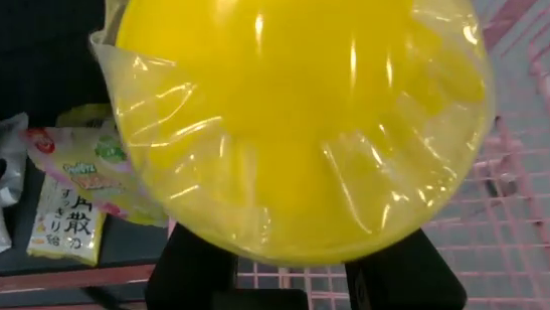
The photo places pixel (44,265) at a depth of 20 inches.
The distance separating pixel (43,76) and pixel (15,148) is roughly 7 inches.
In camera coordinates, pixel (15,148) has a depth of 23 inches.
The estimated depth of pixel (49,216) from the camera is 20 inches.
